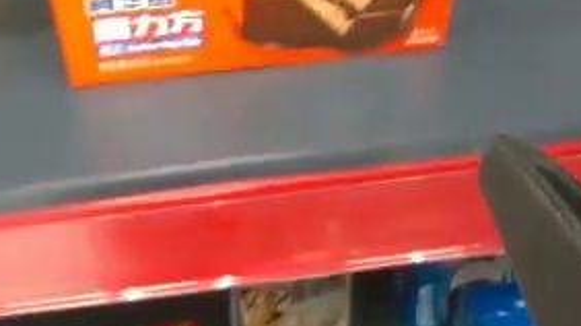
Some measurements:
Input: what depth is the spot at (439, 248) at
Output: 0.280 m.
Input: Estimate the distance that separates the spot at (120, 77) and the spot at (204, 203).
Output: 0.079 m.
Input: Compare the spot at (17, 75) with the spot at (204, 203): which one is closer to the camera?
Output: The spot at (204, 203).
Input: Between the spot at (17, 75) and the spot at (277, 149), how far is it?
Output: 0.130 m.
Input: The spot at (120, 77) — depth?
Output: 0.288 m.
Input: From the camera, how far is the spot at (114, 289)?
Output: 0.254 m.
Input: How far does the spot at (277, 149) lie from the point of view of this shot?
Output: 0.253 m.
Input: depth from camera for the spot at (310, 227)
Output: 0.262 m.
